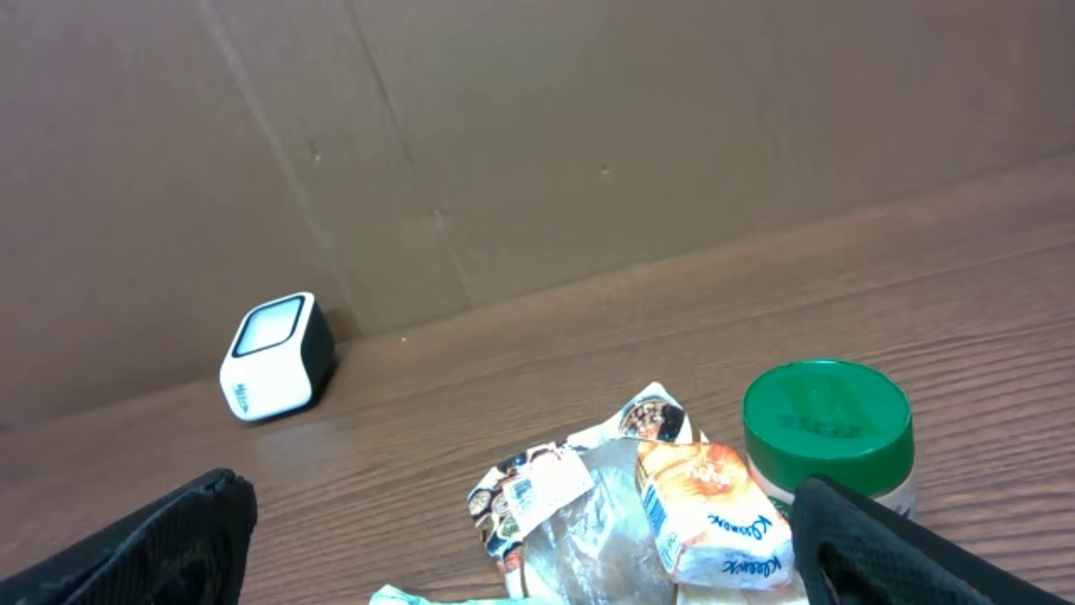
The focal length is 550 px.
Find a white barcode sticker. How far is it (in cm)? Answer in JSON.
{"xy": [555, 479], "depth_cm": 31.0}
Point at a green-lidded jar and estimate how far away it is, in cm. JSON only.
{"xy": [827, 410], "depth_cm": 22.9}
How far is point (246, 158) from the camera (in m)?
0.61
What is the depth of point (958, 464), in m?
0.28
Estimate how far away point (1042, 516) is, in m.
0.24
